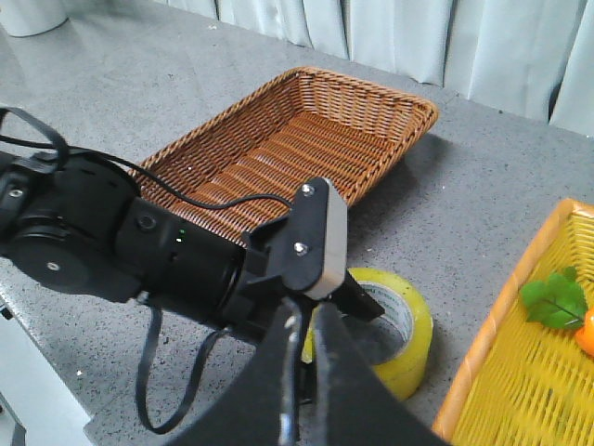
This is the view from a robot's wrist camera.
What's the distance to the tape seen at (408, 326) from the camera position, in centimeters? 37.7 centimeters
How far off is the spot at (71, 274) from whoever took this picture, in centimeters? 24.1 centimeters
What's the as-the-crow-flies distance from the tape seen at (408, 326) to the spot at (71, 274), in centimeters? 25.7 centimeters
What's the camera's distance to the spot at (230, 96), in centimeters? 75.7 centimeters
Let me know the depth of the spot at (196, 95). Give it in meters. 0.770 meters
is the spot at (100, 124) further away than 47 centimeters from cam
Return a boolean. True
